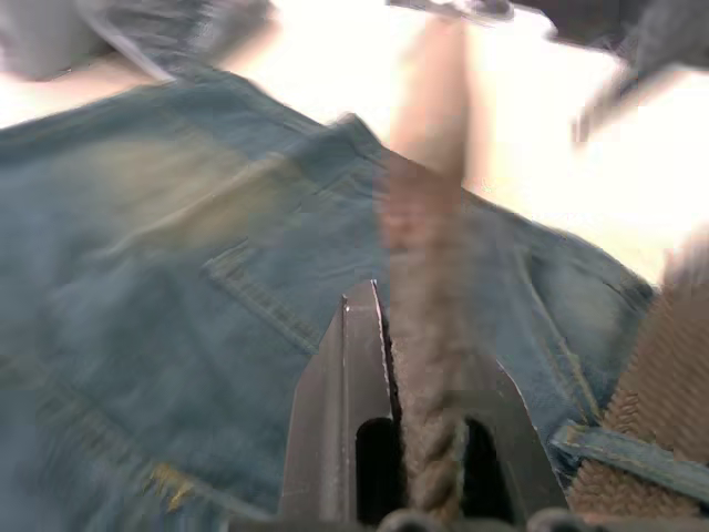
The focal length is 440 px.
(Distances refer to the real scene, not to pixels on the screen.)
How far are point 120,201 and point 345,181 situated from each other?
145 mm

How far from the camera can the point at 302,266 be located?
23.9 centimetres

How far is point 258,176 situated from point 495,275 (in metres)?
0.168

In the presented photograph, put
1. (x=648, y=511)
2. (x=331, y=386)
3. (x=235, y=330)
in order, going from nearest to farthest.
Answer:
(x=331, y=386)
(x=648, y=511)
(x=235, y=330)

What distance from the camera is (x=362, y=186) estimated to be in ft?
0.959

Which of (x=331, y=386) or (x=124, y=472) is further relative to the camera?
(x=124, y=472)

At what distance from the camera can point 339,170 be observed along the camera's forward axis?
30.4 cm

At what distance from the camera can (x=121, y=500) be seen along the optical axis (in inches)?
6.22

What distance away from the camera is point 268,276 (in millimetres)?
234

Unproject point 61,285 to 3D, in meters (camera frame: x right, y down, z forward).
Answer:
(-0.150, 0.010, 0.223)

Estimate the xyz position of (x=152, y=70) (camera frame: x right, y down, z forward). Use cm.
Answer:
(-17.1, -16.6, 37.1)

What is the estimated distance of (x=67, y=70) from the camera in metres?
0.387

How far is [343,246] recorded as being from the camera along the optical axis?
0.251 metres

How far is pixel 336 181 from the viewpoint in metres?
0.295

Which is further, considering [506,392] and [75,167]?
[75,167]

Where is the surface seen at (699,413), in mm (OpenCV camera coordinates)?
(131, 56, 163)

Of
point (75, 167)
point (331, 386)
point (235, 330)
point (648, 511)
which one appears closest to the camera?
point (331, 386)

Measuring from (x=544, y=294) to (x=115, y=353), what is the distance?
213mm

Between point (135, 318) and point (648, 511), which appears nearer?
point (648, 511)

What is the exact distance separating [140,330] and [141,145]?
17.1 cm

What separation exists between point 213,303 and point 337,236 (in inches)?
3.14

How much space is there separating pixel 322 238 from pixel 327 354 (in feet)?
0.609

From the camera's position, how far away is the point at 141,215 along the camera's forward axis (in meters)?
0.269
